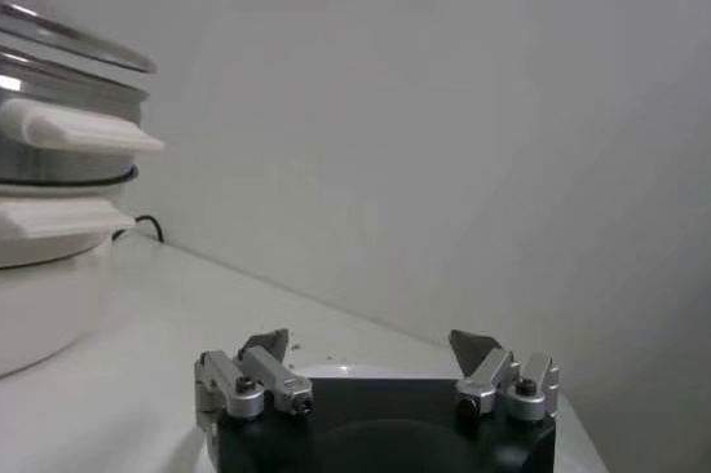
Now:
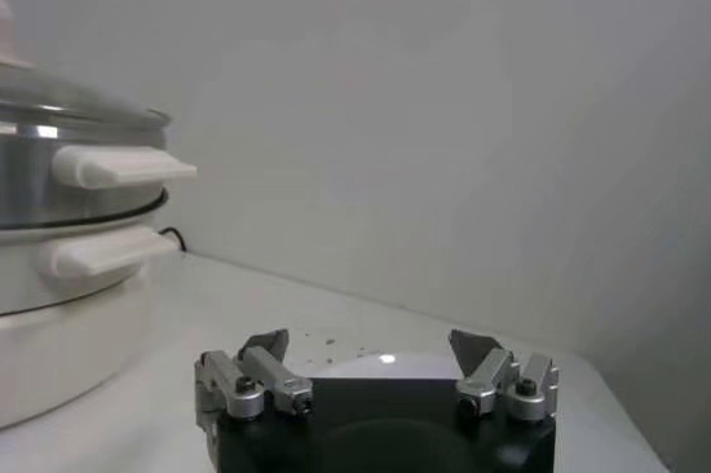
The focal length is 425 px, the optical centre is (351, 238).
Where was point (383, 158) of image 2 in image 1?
[372, 165]
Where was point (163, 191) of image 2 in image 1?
[133, 168]
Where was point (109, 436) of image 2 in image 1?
[31, 420]
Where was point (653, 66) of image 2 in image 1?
[652, 97]
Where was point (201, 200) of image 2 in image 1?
[184, 192]
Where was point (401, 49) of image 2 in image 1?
[400, 58]
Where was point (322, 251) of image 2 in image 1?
[302, 255]
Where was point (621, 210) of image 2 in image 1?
[609, 240]
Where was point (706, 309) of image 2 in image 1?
[690, 352]
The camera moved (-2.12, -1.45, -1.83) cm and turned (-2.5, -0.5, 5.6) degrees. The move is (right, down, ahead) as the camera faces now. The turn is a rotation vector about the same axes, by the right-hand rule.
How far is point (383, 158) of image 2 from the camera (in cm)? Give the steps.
In image 1: (372, 165)
Lens distortion: small
With the camera's turn undone = (372, 165) rotated by (2.5, 0.5, -5.6) degrees = (368, 144)
Shift in x = 368 - 383 = -15 px
Pixels from centre = 368 - 351 = 17 px
Depth = (focal length × move right - pixels from centre × move ahead) / shift = (425 × (-2.12) - 17 × (-1.83)) / (-15) = (-901 - (-31.11)) / (-15) = -869.89 / (-15) = 58.0 cm
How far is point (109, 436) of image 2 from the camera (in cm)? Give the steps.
In image 1: (31, 420)
Lens distortion: small
With the camera's turn undone = (31, 420) rotated by (2.5, 0.5, -5.6) degrees = (61, 427)
Shift in x = 61 - 109 = -48 px
Pixels from centre = 61 - 351 = -290 px
Depth = (focal length × move right - pixels from centre × move ahead) / shift = (425 × (-2.12) - (-290) × (-1.83)) / (-48) = (-901 - 530.7) / (-48) = -1431.7 / (-48) = 29.8 cm
